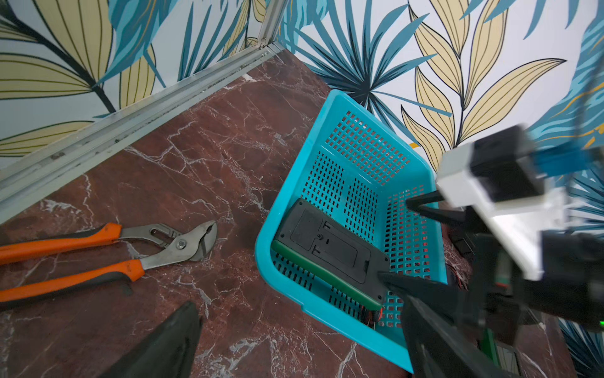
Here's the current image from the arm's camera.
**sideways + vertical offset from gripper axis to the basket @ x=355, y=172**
122 mm right and 97 mm down

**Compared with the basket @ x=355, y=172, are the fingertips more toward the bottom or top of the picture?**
bottom

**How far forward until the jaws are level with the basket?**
375 mm

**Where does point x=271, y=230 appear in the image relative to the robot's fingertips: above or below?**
above

